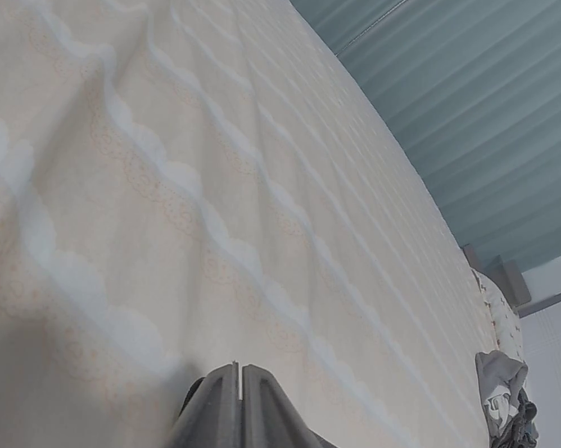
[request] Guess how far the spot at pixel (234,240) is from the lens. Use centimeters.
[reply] 16.1 centimeters.
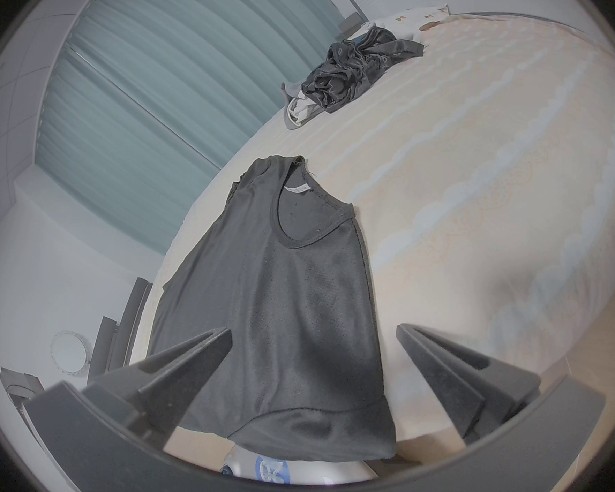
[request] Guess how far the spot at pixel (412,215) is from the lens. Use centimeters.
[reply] 11.5 centimeters.
